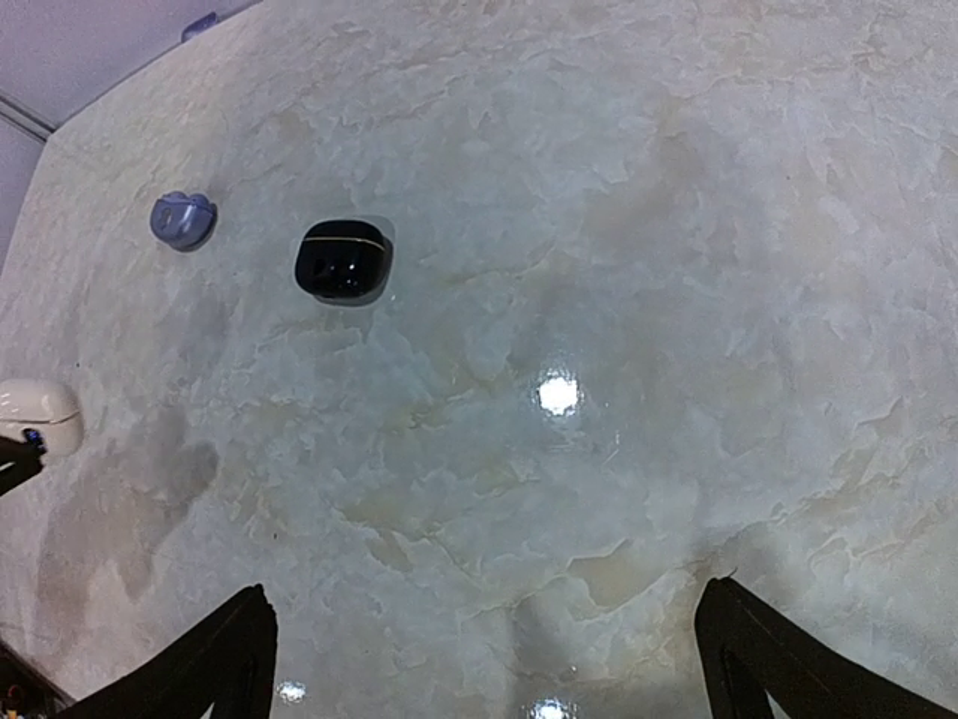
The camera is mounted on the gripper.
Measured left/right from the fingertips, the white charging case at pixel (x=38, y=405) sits 21.9cm left.
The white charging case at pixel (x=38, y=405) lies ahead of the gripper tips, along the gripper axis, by 9.7cm.
